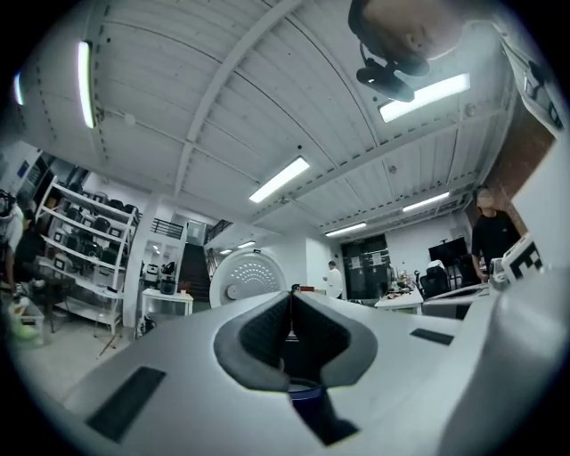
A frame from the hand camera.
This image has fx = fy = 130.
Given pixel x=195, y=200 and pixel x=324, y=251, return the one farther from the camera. pixel x=324, y=251
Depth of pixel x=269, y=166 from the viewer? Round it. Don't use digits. seven feet
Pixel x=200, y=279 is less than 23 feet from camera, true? yes
